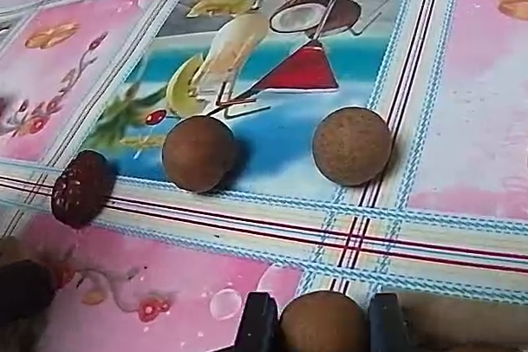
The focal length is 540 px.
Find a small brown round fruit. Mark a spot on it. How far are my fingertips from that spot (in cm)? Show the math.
Where the fingertips would meet: pixel (326, 317), depth ≈ 12.9 cm
Small brown round fruit: pixel (349, 137), depth ≈ 14.7 cm
Ahead = object depth − fingertip depth = 14.7 − 12.9 = 1.8 cm
Right of the fingertips ≈ 0.7 cm
Down from the fingertips ≈ -4.6 cm
Total distance = √(ahead² + right² + down²) = √(1.8² + 0.7² + (-4.6)²) = 5.0 cm
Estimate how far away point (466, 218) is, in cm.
14.1
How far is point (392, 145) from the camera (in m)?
0.17
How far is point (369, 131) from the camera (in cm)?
14.7
